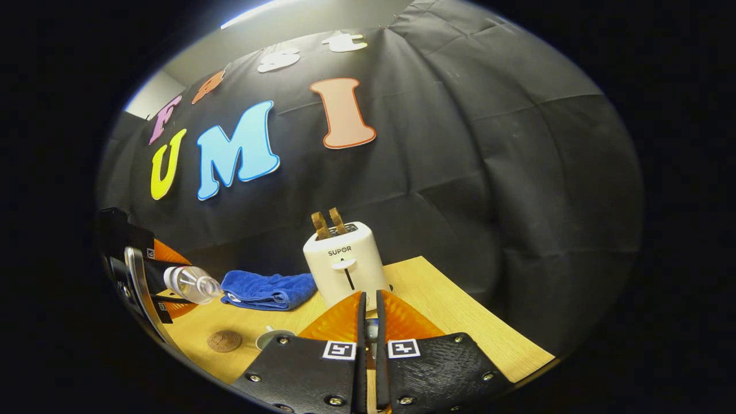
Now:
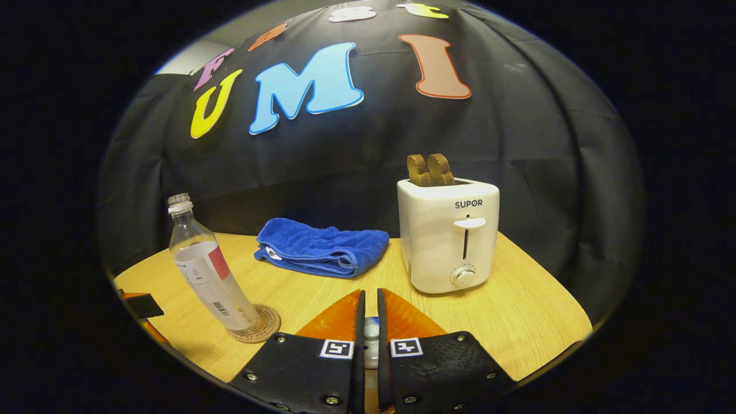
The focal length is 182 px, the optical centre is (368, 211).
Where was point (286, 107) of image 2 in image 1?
[223, 175]
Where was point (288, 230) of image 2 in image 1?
[244, 279]
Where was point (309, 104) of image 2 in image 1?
[240, 171]
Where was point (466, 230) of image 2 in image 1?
[344, 270]
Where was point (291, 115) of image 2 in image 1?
[227, 183]
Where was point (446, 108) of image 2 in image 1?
[354, 154]
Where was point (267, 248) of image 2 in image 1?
[229, 294]
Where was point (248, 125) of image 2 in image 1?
[196, 191]
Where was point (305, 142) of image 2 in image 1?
[242, 205]
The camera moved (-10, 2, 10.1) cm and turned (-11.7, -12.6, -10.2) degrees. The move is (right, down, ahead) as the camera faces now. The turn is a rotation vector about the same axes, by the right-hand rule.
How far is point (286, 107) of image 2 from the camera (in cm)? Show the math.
Same point in image 1: (223, 175)
Lens distortion: too large to triangulate
Depth by eye ≈ 38.9 cm
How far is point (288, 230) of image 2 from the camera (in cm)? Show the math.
Same point in image 1: (244, 279)
Lens distortion: too large to triangulate
Depth by eye ≈ 47.1 cm
